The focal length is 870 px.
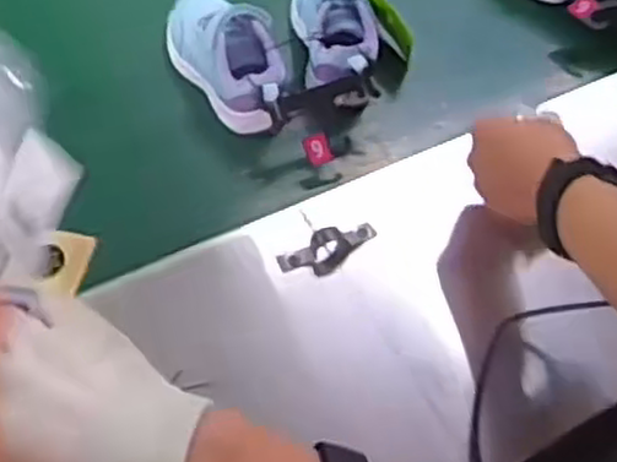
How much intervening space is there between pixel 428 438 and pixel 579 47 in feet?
1.483

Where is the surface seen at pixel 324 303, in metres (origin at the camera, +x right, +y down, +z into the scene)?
(0.011, 0.052, 0.629)

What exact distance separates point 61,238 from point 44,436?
0.147 m

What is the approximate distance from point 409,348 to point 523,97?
1.265ft

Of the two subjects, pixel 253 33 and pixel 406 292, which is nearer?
pixel 406 292

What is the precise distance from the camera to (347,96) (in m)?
0.718

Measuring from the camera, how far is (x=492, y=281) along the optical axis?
710 mm

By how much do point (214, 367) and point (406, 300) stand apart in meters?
0.145

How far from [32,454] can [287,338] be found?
0.272m

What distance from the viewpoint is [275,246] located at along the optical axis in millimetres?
645

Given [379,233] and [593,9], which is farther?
[593,9]

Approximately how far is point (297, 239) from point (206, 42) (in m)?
0.189

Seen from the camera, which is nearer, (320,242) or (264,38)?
(320,242)

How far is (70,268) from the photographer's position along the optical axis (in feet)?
1.607

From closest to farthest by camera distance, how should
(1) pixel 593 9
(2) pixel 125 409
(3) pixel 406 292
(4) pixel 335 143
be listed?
1. (2) pixel 125 409
2. (3) pixel 406 292
3. (4) pixel 335 143
4. (1) pixel 593 9

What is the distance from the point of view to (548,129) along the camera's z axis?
606 millimetres

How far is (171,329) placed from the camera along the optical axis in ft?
2.055

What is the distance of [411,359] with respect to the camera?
0.606 m

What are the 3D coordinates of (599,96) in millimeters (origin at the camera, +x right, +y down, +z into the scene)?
(247, -115, 748)

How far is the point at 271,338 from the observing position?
0.625 meters

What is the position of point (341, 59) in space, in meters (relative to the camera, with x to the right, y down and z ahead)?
(0.027, -0.142, 0.718)

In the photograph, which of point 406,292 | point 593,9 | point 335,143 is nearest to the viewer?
point 406,292

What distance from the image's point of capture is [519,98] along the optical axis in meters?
0.894
